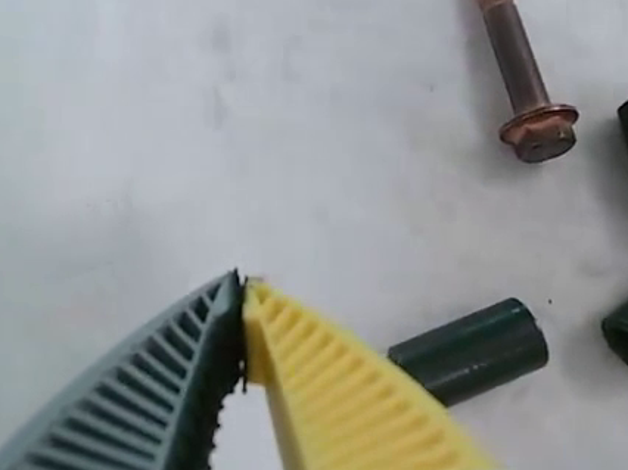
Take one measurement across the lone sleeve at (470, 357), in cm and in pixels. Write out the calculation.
Real size ≈ 1.9 cm
Endpoints: (455, 321), (484, 390)
Size in pixels = √((484 − 455)² + (390 − 321)²) = 75 px
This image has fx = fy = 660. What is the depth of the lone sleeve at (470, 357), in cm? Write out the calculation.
Depth = focal length × real size ÷ size in pixels = 660 × 1.9 ÷ 75 = 16.7 cm
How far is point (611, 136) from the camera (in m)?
0.199
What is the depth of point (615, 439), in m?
0.175
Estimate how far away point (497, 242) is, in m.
0.192
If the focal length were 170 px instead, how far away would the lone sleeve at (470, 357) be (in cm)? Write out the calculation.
Depth = focal length × real size ÷ size in pixels = 170 × 1.9 ÷ 75 = 4.3 cm
